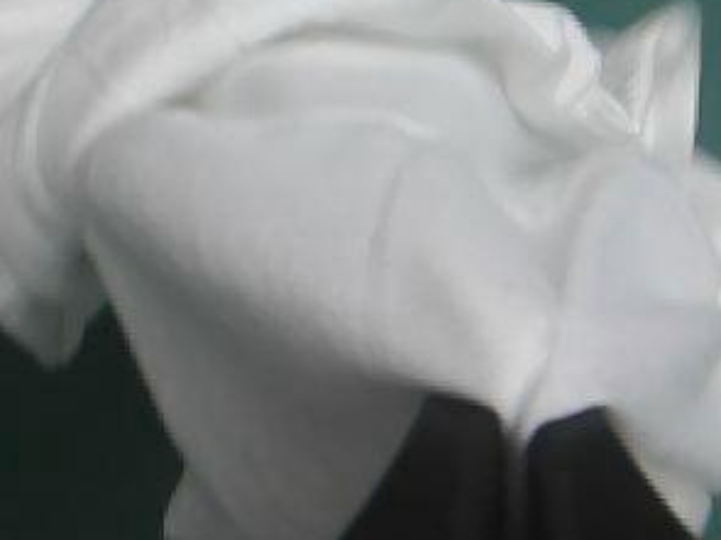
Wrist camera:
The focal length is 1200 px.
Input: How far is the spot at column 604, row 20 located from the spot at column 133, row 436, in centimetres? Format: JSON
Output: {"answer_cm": 22.6}
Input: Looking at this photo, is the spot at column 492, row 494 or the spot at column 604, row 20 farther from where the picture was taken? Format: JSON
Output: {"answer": "spot at column 604, row 20"}
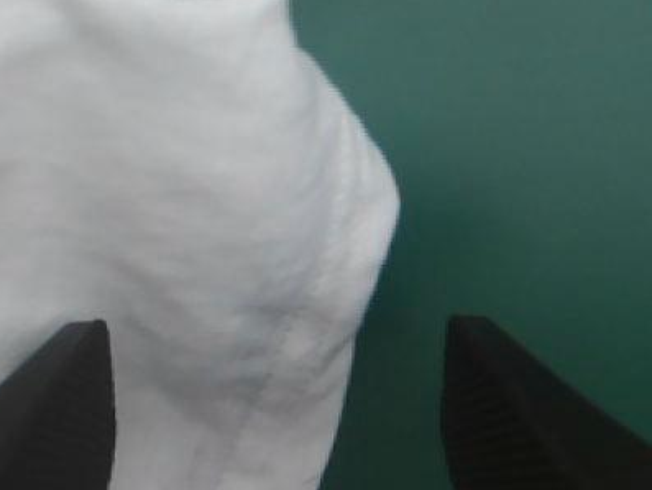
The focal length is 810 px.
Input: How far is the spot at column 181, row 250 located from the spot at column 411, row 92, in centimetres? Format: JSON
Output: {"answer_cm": 4.9}
